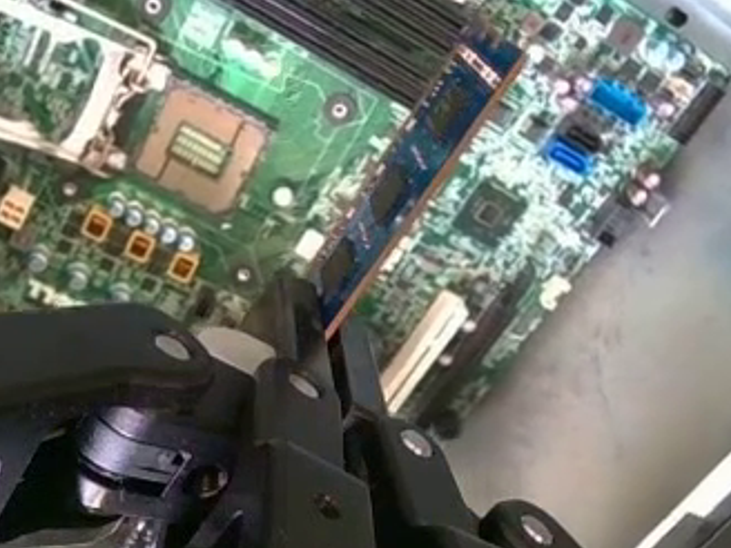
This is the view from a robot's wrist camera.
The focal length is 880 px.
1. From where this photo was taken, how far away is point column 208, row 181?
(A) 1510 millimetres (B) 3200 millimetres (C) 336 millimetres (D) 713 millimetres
(C) 336 millimetres
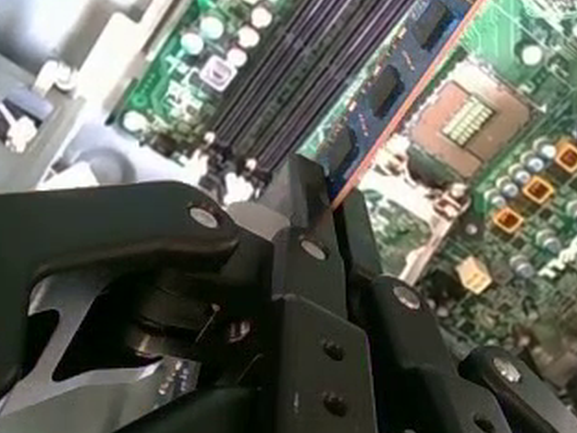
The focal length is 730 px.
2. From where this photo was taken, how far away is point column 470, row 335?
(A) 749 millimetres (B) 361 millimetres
(B) 361 millimetres
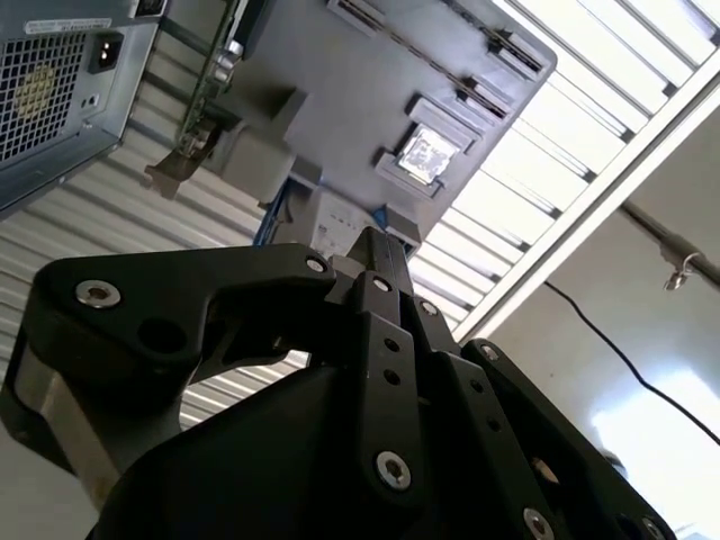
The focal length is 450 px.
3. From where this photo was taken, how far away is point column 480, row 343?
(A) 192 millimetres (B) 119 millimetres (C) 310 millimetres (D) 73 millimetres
(B) 119 millimetres
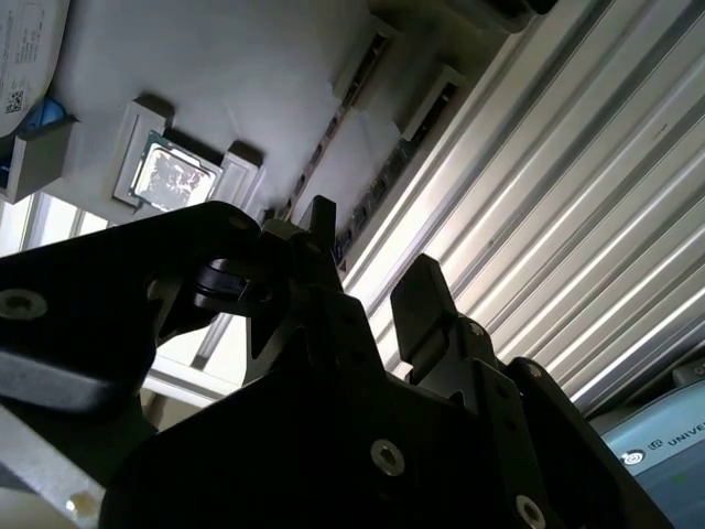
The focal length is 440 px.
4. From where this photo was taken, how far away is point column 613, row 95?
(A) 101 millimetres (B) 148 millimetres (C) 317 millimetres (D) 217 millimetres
(D) 217 millimetres
